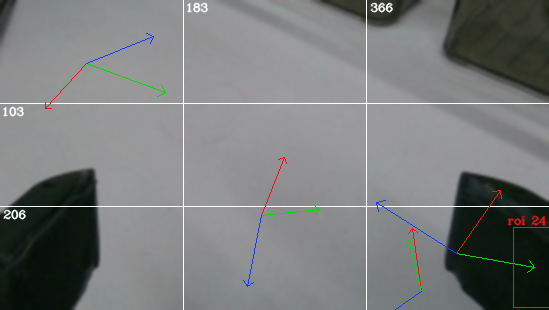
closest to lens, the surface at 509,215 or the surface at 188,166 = surface at 509,215
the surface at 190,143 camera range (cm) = 18.2
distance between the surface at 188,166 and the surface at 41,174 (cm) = 6.2
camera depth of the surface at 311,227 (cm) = 15.5
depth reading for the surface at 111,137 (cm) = 18.7
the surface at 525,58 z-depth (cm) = 18.8
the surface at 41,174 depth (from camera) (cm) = 17.4
